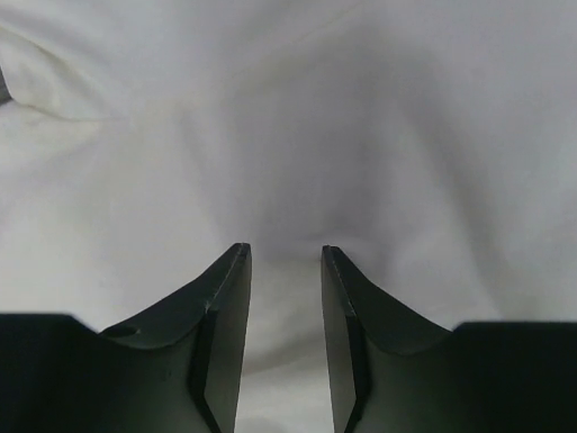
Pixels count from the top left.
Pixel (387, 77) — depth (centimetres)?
Around 13.1 cm.

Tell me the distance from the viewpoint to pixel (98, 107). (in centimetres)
Around 16.4 cm.

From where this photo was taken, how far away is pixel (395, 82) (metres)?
Around 0.131 m.

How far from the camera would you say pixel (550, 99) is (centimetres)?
Around 12.0 cm.

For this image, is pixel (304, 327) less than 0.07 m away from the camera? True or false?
False.

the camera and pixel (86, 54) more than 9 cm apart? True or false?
True.

